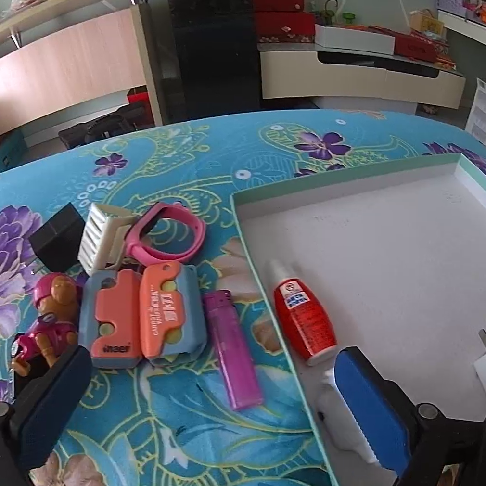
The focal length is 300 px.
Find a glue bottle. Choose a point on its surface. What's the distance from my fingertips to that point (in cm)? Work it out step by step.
Where the fingertips would meet: at (210, 338), depth ≈ 13.1 cm
Glue bottle: at (303, 313), depth ≈ 16.4 cm
Forward = object depth - fingertip depth = 16.4 - 13.1 = 3.3 cm
Right of the fingertips ≈ 5.4 cm
Down from the fingertips ≈ -0.4 cm
Total distance = √(forward² + right² + down²) = √(3.3² + 5.4² + (-0.4)²) = 6.3 cm
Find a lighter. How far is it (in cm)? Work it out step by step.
Position in the image: (235, 350)
Edge pixels: (216, 354), (247, 345)
Apparent span = √((247 - 216)² + (354 - 345)²) = 32 px
Real span ≈ 2.0 cm
Distance from the camera = focal length × real span / apparent span = 300 × 2.0 / 32 = 18.8 cm
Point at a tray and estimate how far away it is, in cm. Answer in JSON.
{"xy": [350, 205], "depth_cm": 24.0}
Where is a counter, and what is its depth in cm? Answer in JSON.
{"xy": [157, 152], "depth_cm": 32.1}
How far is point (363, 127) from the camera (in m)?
0.321
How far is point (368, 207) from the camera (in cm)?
23.7
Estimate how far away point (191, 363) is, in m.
0.179
